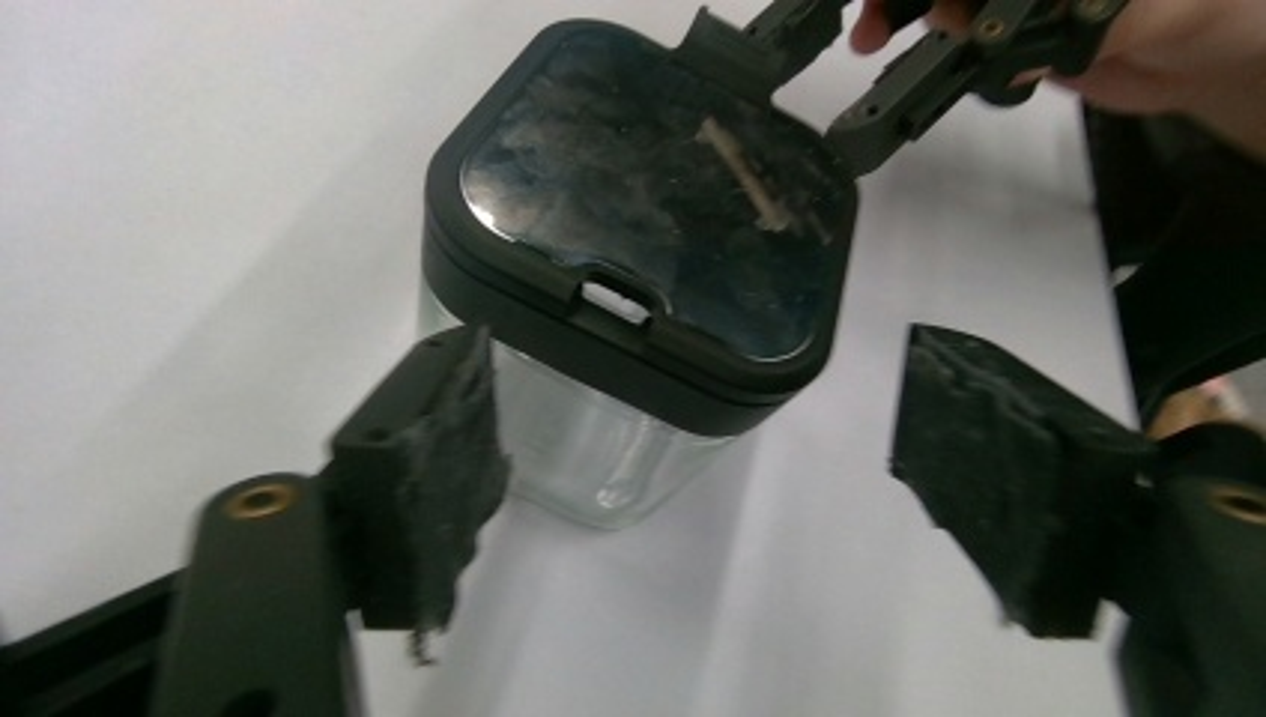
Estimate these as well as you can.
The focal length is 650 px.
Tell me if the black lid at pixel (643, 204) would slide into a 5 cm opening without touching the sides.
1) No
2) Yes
1) No

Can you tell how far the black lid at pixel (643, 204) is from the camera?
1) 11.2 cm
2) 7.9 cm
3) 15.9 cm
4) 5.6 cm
1) 11.2 cm

